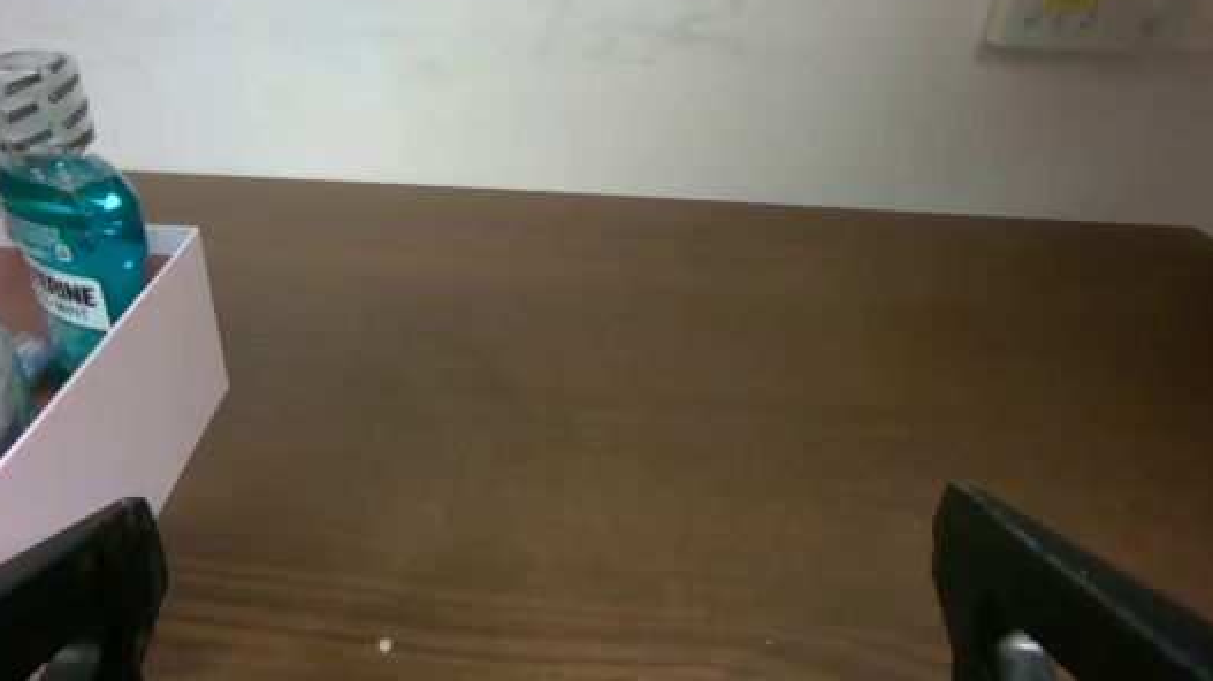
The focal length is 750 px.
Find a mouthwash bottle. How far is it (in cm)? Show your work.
Location: (70, 201)
Edges: (7, 225), (130, 185)
Span in the image = sqrt((130 - 7)^2 + (225 - 185)^2) = 129 px
Real span ≈ 5.1 cm
Depth = focal length * real span / span in the image = 750 * 5.1 / 129 = 29.7 cm
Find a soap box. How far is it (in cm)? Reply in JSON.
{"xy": [104, 447], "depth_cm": 27.0}
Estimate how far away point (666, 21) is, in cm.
55.7
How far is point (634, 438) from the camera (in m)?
0.368
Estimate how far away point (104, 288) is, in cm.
31.1
